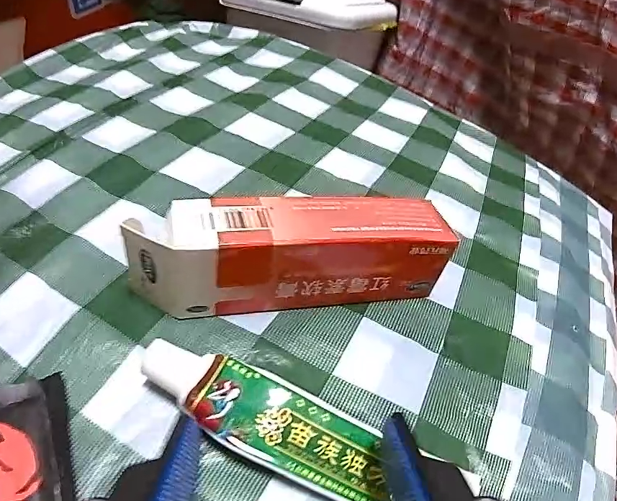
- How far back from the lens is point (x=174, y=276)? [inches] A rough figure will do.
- About 5 inches
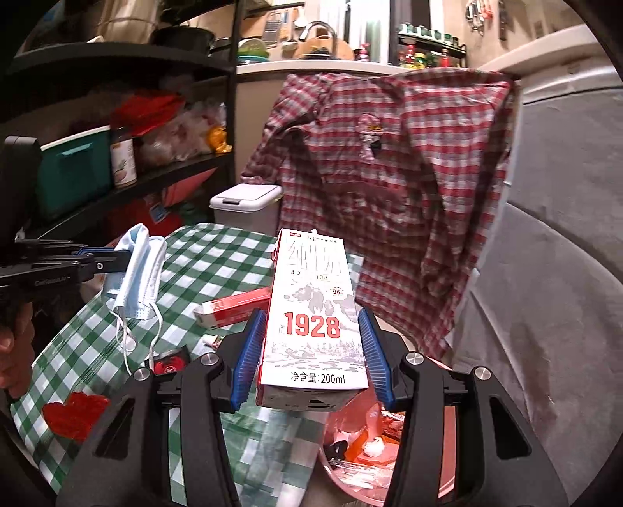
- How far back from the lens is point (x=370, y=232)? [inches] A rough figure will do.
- About 29 inches
